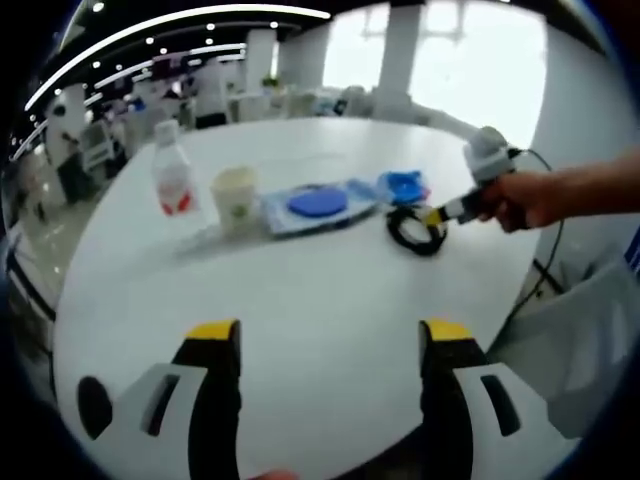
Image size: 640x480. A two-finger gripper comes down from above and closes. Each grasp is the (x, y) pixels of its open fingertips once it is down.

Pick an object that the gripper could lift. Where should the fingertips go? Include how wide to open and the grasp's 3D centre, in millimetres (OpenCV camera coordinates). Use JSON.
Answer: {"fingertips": [[207, 203], [264, 192]], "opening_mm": 85, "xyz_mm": [-131, -53, 279]}

